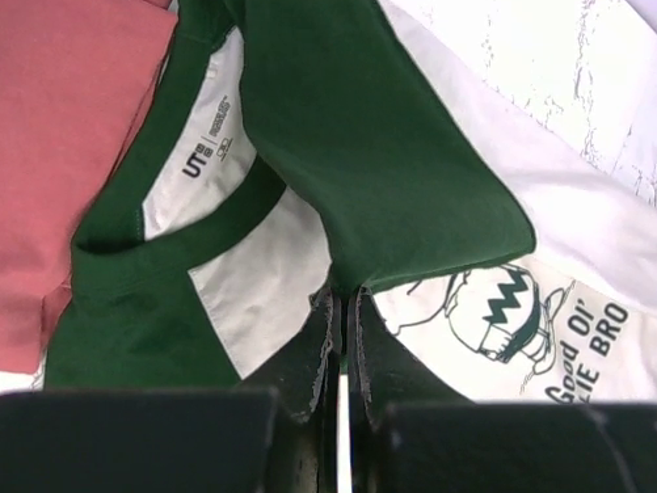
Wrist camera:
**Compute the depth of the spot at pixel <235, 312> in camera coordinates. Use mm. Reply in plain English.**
From the viewpoint of this photo, the spot at pixel <235, 312> is 334 mm away.

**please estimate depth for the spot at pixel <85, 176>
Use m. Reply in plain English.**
In this image, the depth of the spot at pixel <85, 176> is roughly 0.267 m.

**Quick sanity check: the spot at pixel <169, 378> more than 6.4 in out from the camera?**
yes

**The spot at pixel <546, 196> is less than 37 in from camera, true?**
yes

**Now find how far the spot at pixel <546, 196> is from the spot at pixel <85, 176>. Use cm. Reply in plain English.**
The Euclidean distance from the spot at pixel <85, 176> to the spot at pixel <546, 196> measures 31.8 cm.

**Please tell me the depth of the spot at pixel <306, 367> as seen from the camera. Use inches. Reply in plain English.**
The estimated depth of the spot at pixel <306, 367> from the camera is 3.4 in.

